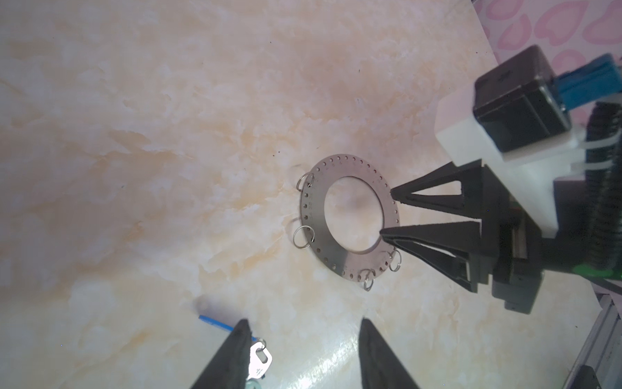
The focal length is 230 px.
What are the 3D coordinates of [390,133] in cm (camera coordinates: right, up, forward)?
(11.2, 8.1, 33.8)

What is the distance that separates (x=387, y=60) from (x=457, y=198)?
250 millimetres

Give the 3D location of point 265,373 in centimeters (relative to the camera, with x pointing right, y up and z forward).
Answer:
(-3.9, -14.3, 19.7)

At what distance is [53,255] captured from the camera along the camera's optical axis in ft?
0.512

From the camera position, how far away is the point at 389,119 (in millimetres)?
344

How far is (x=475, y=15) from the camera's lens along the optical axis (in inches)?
22.27

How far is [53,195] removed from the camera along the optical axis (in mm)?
163

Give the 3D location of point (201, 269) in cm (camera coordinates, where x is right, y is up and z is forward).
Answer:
(-9.2, -5.9, 19.5)

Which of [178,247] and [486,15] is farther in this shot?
[486,15]

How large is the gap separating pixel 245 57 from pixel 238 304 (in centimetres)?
24.0

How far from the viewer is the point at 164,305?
178mm

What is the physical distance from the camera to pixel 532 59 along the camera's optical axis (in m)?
0.104

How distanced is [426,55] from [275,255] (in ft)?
1.395

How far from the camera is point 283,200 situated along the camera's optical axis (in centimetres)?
24.2

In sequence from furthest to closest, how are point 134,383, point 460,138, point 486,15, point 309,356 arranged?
point 486,15 > point 309,356 > point 134,383 > point 460,138

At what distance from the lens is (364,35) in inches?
14.31

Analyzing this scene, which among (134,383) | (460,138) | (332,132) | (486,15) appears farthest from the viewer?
(486,15)

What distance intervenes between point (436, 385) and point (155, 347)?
0.299 meters

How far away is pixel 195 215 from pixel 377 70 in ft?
1.046

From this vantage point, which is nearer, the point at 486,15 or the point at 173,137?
the point at 173,137

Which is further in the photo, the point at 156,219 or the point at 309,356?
the point at 309,356

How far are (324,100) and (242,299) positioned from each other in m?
0.232

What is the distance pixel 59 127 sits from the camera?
17.4 cm
